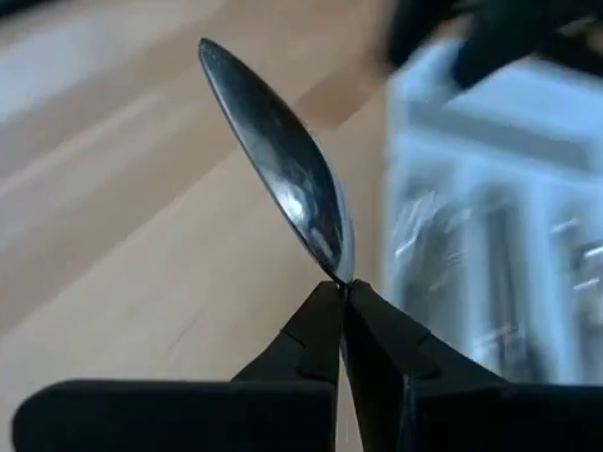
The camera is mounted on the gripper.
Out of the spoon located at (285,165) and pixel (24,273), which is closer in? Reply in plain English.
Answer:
The spoon located at (285,165) is closer to the camera.
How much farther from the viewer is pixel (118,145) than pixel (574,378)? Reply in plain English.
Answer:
It's 57 millimetres deeper.
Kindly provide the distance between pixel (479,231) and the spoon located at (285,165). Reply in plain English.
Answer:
Around 253 millimetres.
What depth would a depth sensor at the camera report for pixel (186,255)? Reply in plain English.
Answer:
It's roughly 276 millimetres from the lens.
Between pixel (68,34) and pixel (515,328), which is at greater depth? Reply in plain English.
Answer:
Probably pixel (68,34).
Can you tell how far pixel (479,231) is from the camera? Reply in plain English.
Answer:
309 millimetres or so.
